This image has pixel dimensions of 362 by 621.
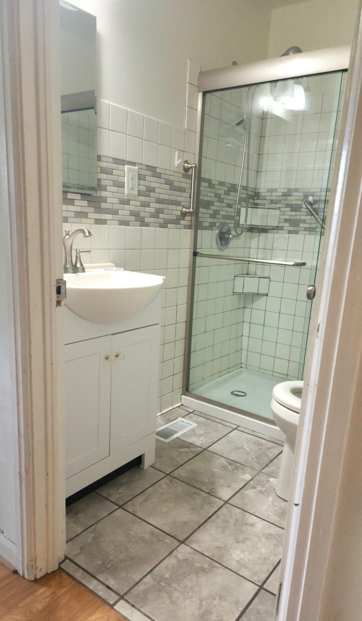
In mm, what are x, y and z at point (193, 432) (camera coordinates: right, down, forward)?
(70, 665, 2266)

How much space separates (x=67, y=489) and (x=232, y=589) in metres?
0.66

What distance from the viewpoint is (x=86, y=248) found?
73.3 inches

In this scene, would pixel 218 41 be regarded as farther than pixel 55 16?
Yes

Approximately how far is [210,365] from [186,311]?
0.43m

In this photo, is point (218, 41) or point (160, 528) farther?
point (218, 41)

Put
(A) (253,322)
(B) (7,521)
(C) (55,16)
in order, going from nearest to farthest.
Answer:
(C) (55,16), (B) (7,521), (A) (253,322)

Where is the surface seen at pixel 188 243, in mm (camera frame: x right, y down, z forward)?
(42, -398, 2447)

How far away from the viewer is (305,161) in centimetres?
245

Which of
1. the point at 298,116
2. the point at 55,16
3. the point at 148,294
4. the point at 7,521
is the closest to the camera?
the point at 55,16

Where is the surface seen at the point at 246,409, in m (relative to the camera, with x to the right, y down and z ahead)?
(0.39, 0.58, 2.43)

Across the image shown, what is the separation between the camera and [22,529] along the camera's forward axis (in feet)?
4.04

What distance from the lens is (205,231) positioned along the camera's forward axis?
2471 millimetres

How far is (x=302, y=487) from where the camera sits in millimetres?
601

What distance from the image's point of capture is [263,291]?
9.13 ft

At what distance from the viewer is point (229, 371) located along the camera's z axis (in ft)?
9.29

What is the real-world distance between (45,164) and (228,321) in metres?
1.95

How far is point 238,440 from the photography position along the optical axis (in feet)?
7.25

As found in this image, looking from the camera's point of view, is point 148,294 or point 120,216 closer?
point 148,294

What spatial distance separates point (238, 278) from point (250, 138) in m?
0.87

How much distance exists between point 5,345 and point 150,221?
1185 mm

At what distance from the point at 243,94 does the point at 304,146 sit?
1.52ft

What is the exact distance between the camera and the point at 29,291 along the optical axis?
1.08 metres
